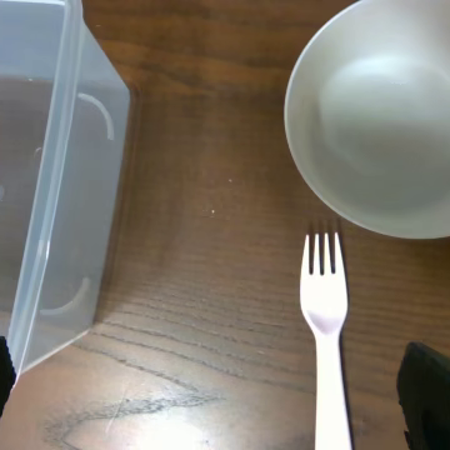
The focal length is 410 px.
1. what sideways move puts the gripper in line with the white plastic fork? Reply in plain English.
Roughly 7.0 centimeters to the right for the white plastic fork.
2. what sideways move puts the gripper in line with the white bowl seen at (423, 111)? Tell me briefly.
Roughly 12.6 centimeters to the right for the white bowl.
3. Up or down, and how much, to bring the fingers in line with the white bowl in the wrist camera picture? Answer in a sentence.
Offset is 3.4 centimeters up.
